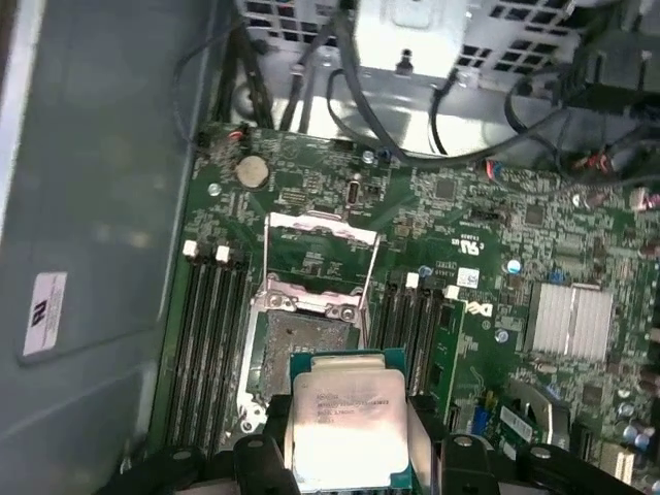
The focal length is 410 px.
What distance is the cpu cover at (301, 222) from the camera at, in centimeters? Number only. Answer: 26.0
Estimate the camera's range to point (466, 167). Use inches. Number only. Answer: 10.2
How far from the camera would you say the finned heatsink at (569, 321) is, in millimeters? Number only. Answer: 245
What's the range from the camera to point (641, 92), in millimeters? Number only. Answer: 185
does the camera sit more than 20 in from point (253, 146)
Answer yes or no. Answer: no
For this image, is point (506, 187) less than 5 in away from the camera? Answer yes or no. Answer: no
